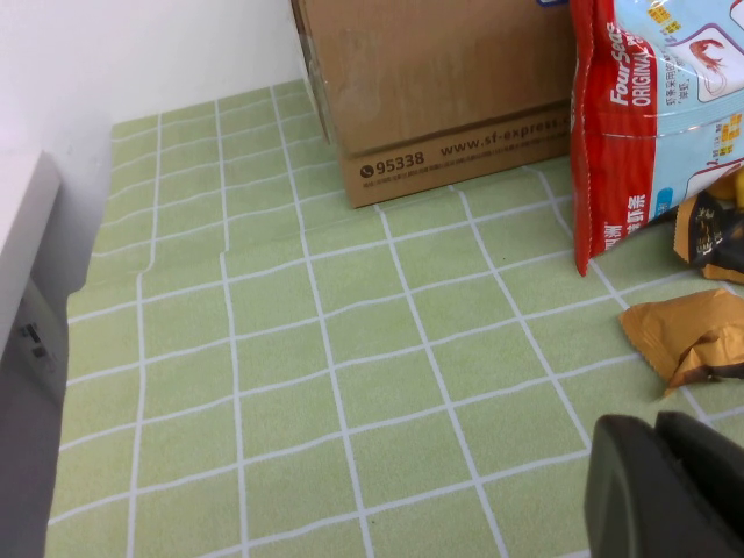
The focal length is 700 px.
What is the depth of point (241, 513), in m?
0.293
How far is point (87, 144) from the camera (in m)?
0.614
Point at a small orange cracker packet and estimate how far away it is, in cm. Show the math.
Location: (688, 336)
Endpoints: (679, 297), (696, 382)
Size in pixels = √((696 − 679)² + (382 − 297)²) = 87 px
True size ≈ 3.7 cm
Distance = focal length × true size / size in pixels = 700 × 3.7 / 87 = 29.8 cm
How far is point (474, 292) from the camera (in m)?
0.372
